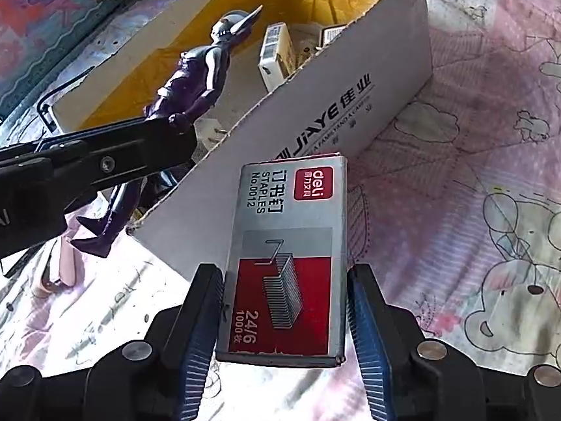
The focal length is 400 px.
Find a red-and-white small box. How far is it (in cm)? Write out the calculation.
Location: (288, 257)
Edge pixels: (229, 258), (346, 261)
Size in the image = √((346 - 229)² + (261 - 258)²) = 117 px
True size ≈ 3.7 cm
Distance from the camera = focal length · true size / size in the image = 400 · 3.7 / 117 = 12.6 cm
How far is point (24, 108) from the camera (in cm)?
66.3
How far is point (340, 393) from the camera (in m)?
0.23
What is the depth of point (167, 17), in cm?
40.1
